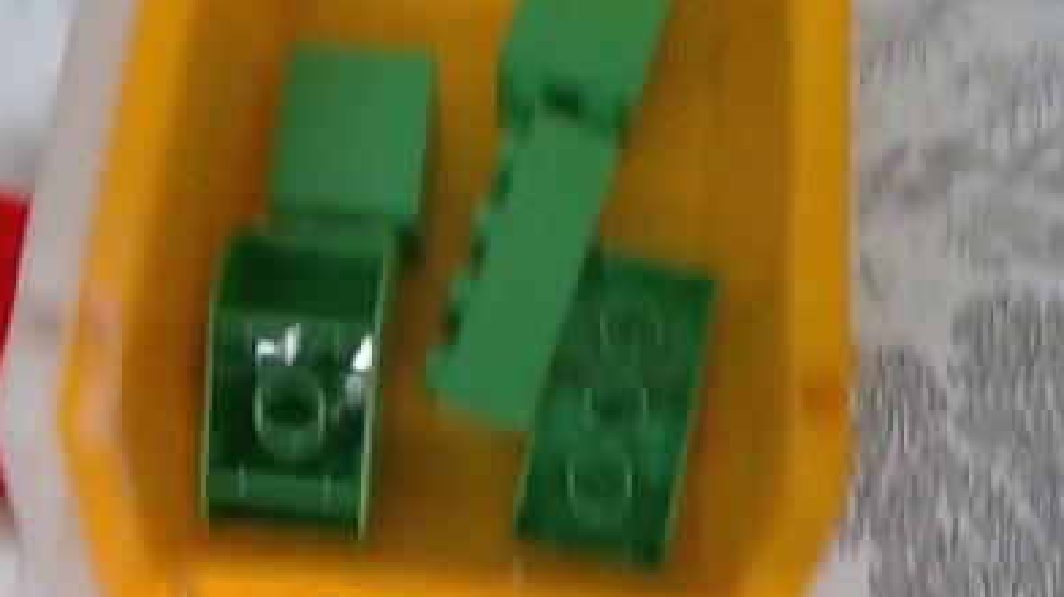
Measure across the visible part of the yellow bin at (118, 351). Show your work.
Physical span ~ 13.2 cm
Edge pixels: (45, 175), (848, 186)
Span in pixels = sqrt((848 - 45)**2 + (186 - 175)**2) = 803 px
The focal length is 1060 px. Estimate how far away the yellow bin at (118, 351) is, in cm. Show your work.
Depth = focal length * physical span / span in pixels = 1060 * 13.2 / 803 = 17.4 cm
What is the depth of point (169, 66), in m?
0.176
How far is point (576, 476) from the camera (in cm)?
21.4
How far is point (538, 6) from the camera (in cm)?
22.6
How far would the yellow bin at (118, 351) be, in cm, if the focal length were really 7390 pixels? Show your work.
Depth = focal length * physical span / span in pixels = 7390 * 13.2 / 803 = 121.5 cm
